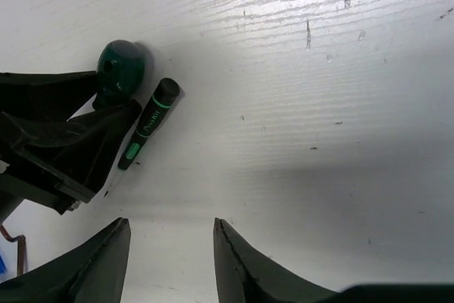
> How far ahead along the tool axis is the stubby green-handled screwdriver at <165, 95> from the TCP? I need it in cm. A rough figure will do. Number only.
12
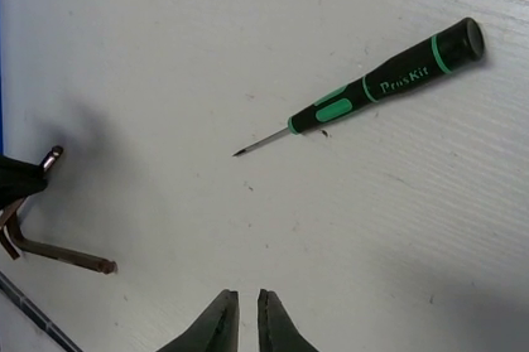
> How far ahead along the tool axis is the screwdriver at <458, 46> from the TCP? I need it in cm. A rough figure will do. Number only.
10
